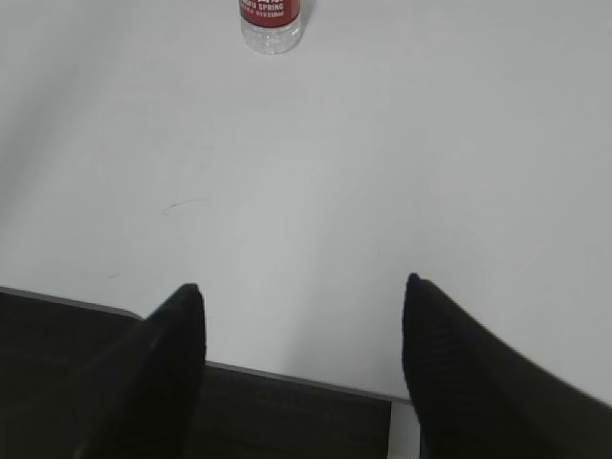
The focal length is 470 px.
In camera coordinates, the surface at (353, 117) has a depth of 454 mm.
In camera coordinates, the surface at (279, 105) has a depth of 461 mm.
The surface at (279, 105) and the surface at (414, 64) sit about 154 mm from each other.
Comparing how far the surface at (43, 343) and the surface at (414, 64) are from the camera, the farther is the surface at (414, 64).
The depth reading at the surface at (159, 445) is 87 mm.
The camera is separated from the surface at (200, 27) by 523 mm.
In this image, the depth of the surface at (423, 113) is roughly 458 mm.
